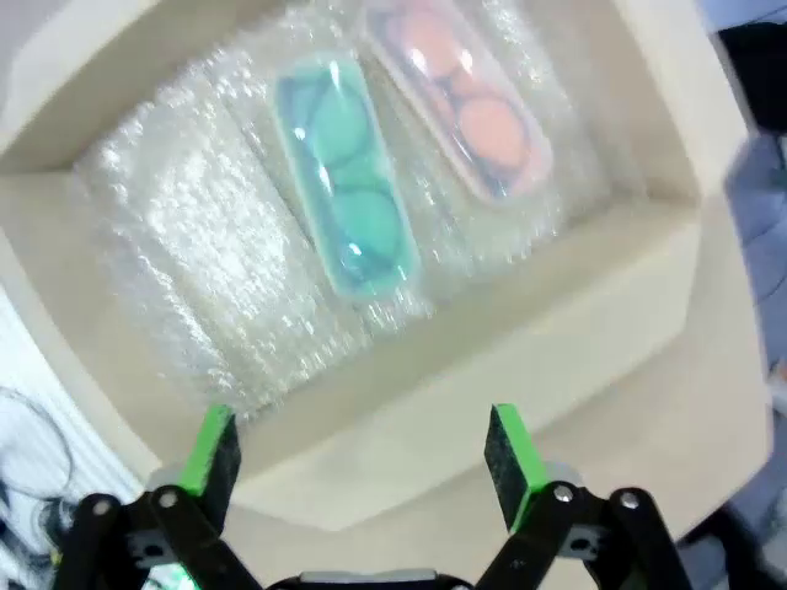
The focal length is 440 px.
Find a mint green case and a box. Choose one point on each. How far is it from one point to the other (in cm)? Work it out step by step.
Mint green case: pixel (328, 128), depth: about 26.2 cm
Box: pixel (378, 433), depth: about 24.1 cm
Difference in the image plane: about 18.5 cm
Depth difference = 26.2 - 24.1 = 2.1 cm
Straight-line distance = sqrt(difference in the image plane^2 + depth difference^2) = sqrt(18.5^2 + 2.1^2) = 18.6 cm
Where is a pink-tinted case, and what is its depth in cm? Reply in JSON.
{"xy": [427, 46], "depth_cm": 24.5}
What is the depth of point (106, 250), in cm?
27.2
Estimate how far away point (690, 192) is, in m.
0.22
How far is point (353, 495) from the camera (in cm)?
29.0
